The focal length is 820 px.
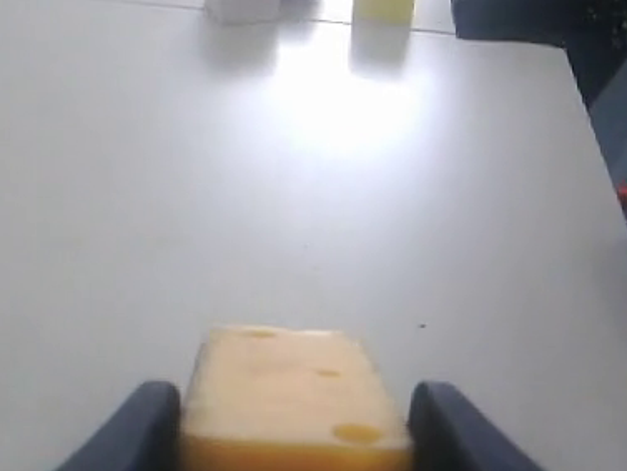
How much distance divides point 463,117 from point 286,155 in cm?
15.2

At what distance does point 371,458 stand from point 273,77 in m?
0.615

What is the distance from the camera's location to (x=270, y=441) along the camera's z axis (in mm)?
105

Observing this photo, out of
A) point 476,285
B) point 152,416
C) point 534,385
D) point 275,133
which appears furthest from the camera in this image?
point 275,133

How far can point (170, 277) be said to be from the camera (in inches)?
19.37

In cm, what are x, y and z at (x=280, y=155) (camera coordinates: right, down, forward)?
(-2.4, -5.9, 60.1)

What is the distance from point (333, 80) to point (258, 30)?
0.116m

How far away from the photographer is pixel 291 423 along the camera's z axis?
0.110 m

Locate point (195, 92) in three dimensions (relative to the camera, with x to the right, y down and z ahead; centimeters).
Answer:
(-9.7, -11.7, 67.1)

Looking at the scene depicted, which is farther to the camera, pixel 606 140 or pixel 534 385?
pixel 606 140

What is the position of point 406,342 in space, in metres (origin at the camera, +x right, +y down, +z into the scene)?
(0.052, 0.059, 0.456)

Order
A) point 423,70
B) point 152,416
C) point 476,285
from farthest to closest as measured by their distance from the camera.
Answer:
point 423,70, point 476,285, point 152,416

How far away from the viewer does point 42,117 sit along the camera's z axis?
0.632m

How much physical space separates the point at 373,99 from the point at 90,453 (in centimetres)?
60.1

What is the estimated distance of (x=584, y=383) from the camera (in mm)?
437

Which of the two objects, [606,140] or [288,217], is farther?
[606,140]

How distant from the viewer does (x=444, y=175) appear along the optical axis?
1.927 ft

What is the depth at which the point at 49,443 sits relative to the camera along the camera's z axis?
0.395 m

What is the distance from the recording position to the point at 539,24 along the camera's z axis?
0.432 metres

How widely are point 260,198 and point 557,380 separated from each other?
22.9 cm

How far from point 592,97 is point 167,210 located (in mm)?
397

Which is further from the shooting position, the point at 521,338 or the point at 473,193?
the point at 473,193

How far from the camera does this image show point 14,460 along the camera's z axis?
1.270 feet
